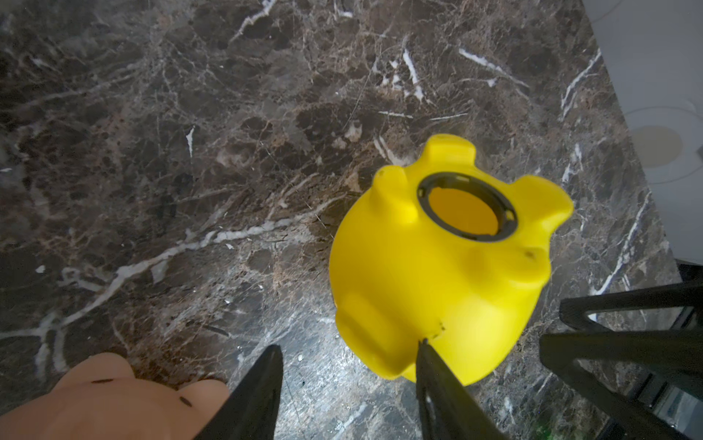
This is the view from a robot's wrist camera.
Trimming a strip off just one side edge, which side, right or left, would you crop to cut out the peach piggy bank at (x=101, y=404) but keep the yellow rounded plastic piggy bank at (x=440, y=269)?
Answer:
Left
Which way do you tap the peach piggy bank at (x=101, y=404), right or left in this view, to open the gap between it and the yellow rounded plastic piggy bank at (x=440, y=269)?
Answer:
Left
